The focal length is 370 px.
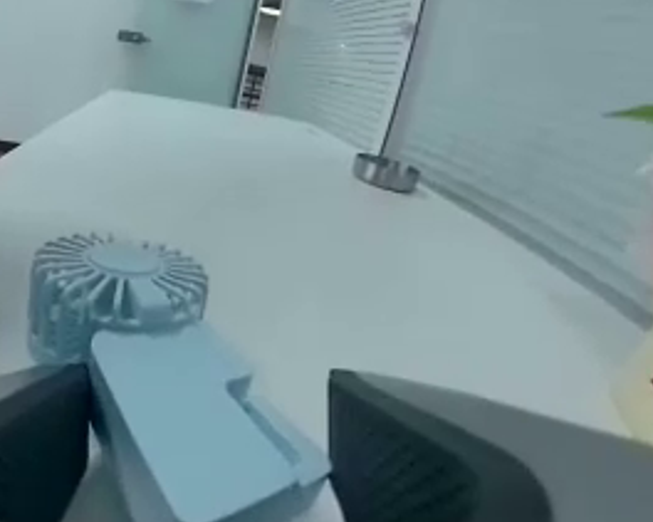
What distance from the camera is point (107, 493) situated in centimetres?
9.8

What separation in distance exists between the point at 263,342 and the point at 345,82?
0.949 metres

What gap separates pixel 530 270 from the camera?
0.417 metres

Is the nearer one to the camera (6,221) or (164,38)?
(6,221)

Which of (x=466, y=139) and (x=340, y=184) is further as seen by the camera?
(x=466, y=139)

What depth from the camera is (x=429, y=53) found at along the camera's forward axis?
68.0cm

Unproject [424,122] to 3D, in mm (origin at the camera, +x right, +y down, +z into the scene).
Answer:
(197, -258, 705)

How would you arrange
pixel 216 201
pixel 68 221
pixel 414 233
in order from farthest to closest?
pixel 414 233, pixel 216 201, pixel 68 221

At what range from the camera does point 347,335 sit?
217mm

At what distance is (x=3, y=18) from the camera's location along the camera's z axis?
1.471 metres

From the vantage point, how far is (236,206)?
0.329m

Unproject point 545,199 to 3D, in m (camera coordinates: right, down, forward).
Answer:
(0.293, -0.071, 0.487)

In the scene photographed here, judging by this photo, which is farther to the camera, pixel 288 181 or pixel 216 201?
pixel 288 181

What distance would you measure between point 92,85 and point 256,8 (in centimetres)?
124.0

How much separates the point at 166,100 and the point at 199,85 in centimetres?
160.1

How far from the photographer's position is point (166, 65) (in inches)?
81.14

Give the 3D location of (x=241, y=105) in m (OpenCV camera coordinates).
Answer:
(-0.560, -1.079, 2.386)

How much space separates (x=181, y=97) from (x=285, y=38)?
113.5 centimetres

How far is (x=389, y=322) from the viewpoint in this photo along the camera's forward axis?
24.3cm

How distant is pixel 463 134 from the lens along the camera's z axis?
0.617m

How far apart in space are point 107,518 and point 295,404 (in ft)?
0.278

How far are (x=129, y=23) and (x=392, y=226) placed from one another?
2.410 meters

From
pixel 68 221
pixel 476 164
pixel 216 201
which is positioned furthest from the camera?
pixel 476 164
